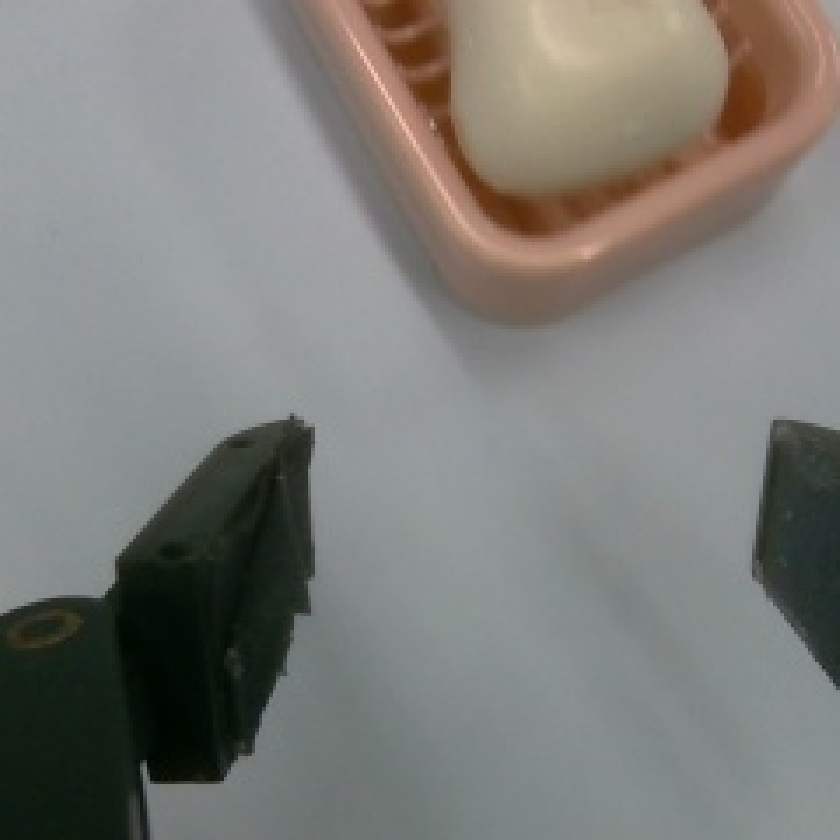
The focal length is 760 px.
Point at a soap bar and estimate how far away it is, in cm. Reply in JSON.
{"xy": [593, 78], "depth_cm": 14.3}
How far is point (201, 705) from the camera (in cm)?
7.0
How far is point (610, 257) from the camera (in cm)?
15.1
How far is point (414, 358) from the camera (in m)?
0.173
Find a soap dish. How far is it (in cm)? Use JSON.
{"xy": [530, 253], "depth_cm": 14.5}
